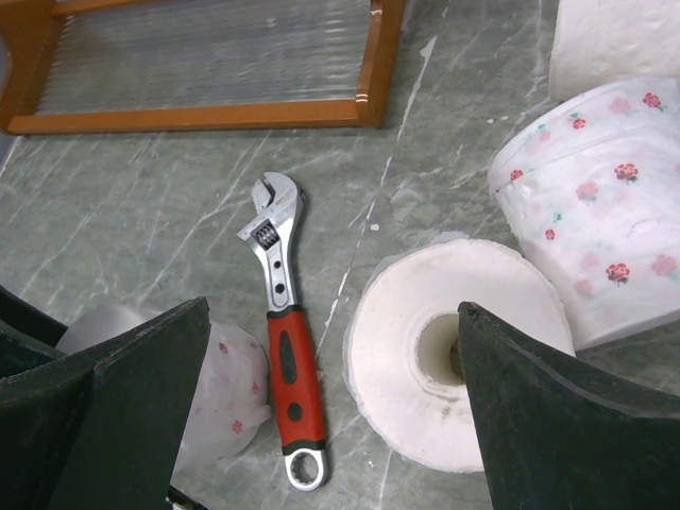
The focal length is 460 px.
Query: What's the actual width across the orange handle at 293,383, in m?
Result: Somewhere near 0.04 meters.
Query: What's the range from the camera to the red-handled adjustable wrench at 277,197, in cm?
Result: Its depth is about 39 centimeters.
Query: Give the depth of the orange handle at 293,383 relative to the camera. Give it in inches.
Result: Maybe 14 inches.
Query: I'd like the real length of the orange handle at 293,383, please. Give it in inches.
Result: I'd put the orange handle at 293,383 at 4 inches.
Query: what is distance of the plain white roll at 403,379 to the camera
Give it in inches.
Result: 9 inches or so.
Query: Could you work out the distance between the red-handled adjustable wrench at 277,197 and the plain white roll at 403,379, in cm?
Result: approx 22 centimeters
